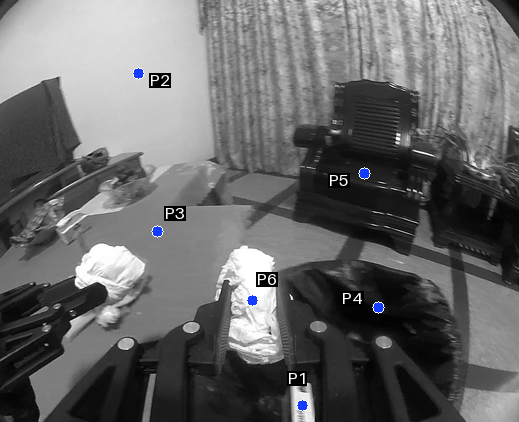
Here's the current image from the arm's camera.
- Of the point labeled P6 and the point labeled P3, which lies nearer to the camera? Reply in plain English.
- The point labeled P6, it seems.
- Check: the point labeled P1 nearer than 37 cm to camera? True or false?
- True
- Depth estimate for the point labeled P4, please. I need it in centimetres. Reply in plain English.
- 28 cm.
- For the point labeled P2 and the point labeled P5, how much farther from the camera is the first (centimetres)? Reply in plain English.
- About 31 cm.
